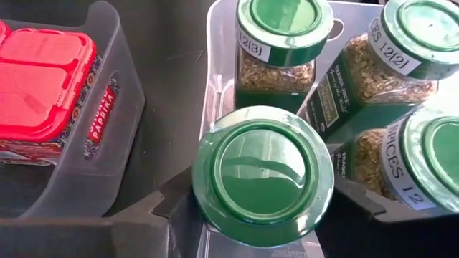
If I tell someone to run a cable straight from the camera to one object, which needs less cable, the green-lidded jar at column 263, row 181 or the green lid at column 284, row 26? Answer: the green-lidded jar
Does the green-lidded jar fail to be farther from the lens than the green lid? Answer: yes
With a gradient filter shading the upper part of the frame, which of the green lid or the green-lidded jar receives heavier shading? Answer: the green lid
